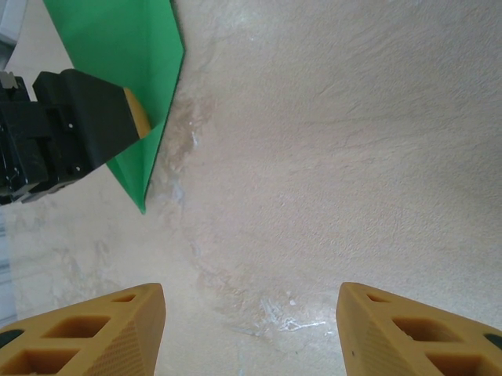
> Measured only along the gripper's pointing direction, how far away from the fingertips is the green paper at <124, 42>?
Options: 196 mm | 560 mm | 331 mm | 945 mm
196 mm
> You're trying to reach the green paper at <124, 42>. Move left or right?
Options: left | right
left
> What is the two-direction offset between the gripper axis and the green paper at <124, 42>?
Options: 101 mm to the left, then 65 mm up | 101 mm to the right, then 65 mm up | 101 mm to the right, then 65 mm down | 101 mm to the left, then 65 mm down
101 mm to the left, then 65 mm up
